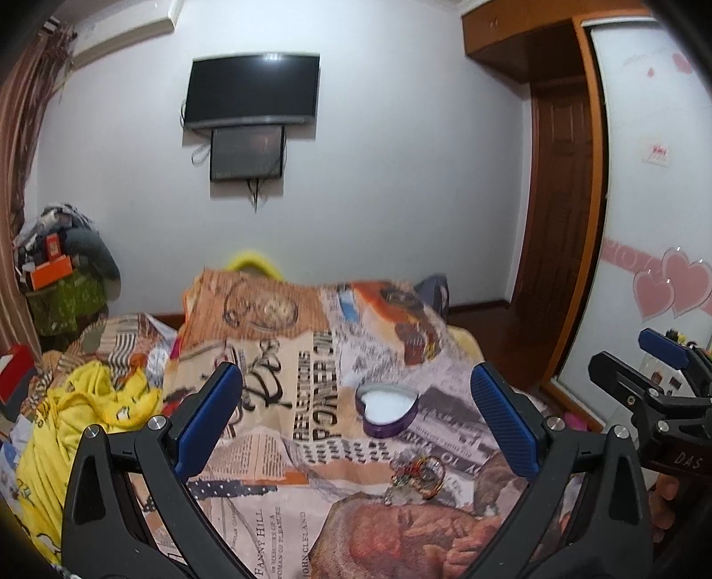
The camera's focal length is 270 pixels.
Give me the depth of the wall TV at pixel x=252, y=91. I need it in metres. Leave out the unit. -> 1.087
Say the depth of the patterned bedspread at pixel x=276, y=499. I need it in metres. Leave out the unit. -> 0.215
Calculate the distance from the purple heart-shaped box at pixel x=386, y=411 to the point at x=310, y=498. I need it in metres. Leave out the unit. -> 0.190
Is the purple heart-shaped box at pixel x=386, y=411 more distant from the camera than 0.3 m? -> yes
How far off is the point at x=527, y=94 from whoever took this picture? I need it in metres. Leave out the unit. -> 1.527
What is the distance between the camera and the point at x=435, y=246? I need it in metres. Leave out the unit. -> 1.814
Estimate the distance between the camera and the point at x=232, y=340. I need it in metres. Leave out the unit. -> 0.606
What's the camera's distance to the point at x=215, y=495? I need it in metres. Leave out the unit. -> 0.202
